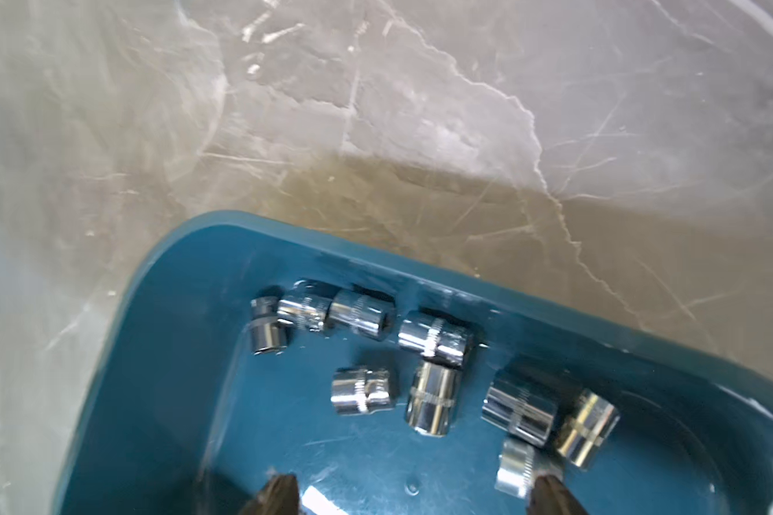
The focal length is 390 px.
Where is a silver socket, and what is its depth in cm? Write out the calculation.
Pixel: (585, 429)
Opposite edges: (566, 459), (604, 400)
Size in the image = √((604 − 566)² + (459 − 400)²) = 70 px
Actual size ≈ 2.4 cm
Distance from the camera = focal length × actual size ÷ size in the image = 390 × 2.4 ÷ 70 = 13.4 cm
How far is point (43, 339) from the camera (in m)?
0.272
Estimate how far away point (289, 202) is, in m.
0.222
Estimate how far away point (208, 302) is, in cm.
18.4
